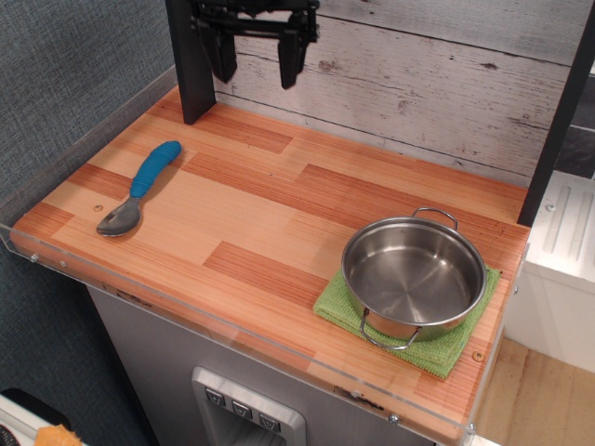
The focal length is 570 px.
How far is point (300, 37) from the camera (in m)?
0.419
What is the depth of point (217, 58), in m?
0.442
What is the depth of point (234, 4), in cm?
40.8
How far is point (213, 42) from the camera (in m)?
0.432
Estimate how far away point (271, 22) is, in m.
0.425
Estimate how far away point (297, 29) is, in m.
0.409
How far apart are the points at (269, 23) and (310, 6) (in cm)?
4.0
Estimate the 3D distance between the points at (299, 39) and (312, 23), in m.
0.015
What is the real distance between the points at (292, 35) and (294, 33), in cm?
0.2
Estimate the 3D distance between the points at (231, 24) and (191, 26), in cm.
3.4
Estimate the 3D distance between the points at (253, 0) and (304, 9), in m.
0.037
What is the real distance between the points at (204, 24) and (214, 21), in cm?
0.9
